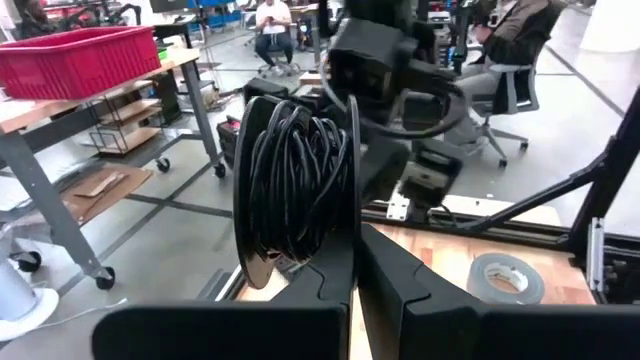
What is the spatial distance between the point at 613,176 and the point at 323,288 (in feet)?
2.698

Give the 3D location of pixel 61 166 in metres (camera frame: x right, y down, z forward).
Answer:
(-1.656, -0.103, 2.036)

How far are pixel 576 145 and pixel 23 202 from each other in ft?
12.769

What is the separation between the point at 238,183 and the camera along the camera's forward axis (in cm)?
10.9

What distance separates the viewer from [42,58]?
1.231m

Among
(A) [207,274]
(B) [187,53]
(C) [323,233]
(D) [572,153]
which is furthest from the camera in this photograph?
(D) [572,153]

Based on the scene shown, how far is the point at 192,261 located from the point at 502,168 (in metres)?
2.345

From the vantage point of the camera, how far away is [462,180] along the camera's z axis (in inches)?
95.67

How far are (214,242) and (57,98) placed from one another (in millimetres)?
1106

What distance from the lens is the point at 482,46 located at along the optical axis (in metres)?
2.292

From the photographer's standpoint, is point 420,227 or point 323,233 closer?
point 323,233

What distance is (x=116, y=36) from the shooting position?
141.1 cm

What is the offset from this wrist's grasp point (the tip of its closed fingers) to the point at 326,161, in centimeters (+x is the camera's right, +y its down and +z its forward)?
(-0.9, -2.6, 0.4)

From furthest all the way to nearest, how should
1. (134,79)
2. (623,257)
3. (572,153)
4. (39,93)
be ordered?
(572,153)
(134,79)
(39,93)
(623,257)

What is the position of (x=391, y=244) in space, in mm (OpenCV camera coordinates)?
(18, 16, 86)

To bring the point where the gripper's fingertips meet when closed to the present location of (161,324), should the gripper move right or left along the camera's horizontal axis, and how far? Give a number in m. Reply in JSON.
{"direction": "left", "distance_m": 0.028}

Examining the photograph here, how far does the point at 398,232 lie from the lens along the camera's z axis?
2.863 feet

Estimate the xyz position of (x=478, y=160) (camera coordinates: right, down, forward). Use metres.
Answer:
(1.289, -0.183, 2.658)

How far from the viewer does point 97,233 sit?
2.178 m

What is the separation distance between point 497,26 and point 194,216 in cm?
246.4

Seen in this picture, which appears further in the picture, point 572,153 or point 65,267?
point 572,153

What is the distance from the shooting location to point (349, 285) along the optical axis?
2.57 inches

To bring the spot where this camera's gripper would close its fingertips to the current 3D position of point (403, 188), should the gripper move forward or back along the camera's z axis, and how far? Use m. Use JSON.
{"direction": "forward", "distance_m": 0.139}

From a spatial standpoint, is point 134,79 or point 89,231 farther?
point 89,231

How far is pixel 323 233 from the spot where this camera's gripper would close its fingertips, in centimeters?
1.0

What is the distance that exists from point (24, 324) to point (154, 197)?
44.48 inches

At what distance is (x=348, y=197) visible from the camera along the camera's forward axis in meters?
0.112
